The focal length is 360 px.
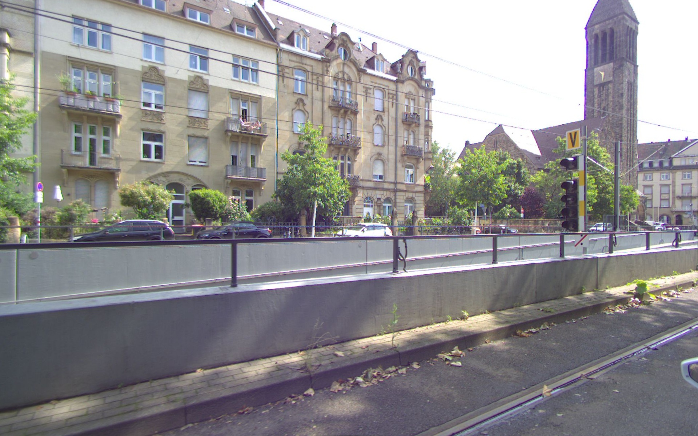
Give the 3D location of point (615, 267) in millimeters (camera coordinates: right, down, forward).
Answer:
(5684, 980, 7709)

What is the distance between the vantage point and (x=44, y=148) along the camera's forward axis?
23.1 meters

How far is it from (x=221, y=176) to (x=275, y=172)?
4644 millimetres

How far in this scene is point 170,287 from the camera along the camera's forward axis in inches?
399

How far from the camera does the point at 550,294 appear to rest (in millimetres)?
6291

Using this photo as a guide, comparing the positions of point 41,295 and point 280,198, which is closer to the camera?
point 41,295

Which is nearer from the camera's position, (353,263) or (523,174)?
(353,263)

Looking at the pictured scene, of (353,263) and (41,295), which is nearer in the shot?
(41,295)

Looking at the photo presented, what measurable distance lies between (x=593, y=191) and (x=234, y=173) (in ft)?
161

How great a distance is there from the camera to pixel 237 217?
25.4m

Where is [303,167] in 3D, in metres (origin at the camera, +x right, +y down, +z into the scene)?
(-2.88, -3.09, 21.57)

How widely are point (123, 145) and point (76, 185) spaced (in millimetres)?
3973

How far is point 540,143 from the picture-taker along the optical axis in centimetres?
7310

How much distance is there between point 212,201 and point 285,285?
1529 cm

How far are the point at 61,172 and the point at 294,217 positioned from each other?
50.7 ft

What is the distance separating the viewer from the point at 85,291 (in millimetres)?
9051

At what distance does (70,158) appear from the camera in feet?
78.3

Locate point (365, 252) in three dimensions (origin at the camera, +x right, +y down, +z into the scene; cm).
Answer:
(52, 118, 1377)

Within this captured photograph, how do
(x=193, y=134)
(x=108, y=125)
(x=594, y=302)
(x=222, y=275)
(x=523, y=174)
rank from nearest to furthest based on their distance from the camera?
(x=594, y=302) → (x=222, y=275) → (x=108, y=125) → (x=193, y=134) → (x=523, y=174)

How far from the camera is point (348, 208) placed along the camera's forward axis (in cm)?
3580

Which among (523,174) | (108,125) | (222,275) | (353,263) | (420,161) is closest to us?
(222,275)

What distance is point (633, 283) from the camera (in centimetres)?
687

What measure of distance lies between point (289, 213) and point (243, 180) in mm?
5948
